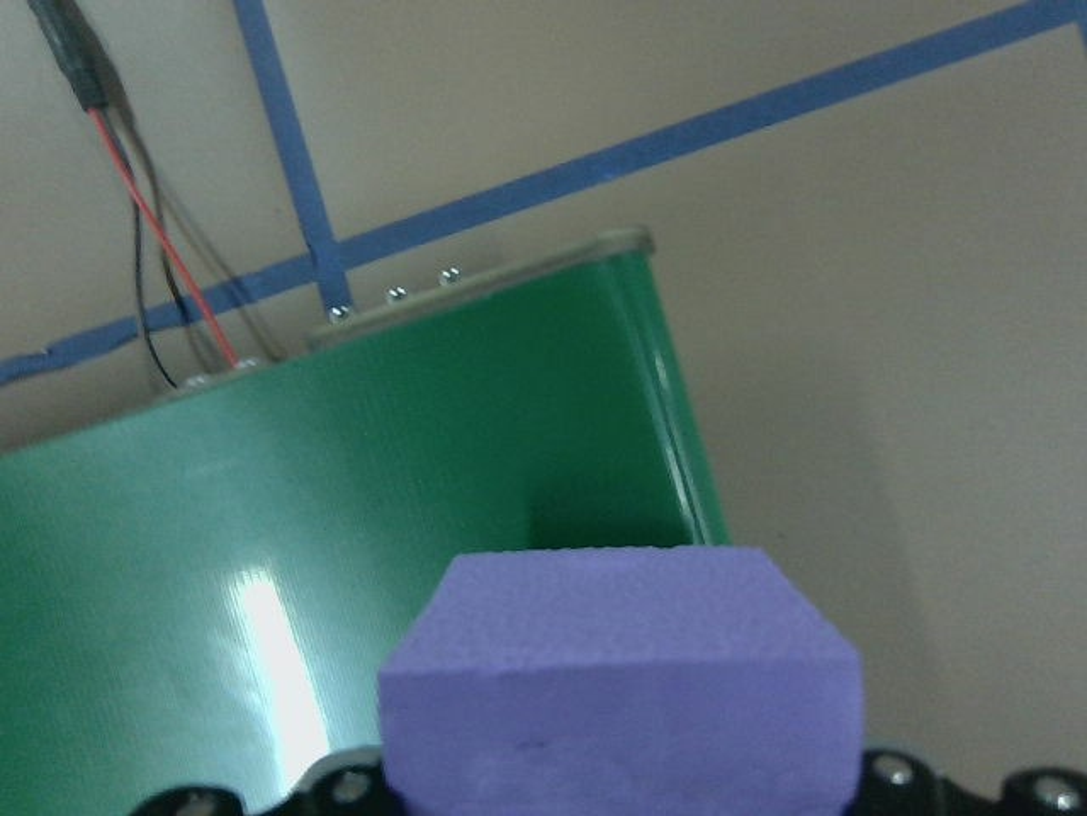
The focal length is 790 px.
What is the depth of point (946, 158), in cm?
22.9
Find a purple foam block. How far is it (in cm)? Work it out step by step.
Pixel: (647, 680)
Opposite edges: (379, 681), (860, 681)
Span in the image = 860 - 379 = 481 px
True span ≈ 6.8 cm
Distance = focal length * true span / span in the image = 790 * 6.8 / 481 = 11.2 cm
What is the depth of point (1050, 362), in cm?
22.6
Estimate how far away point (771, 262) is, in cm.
23.7
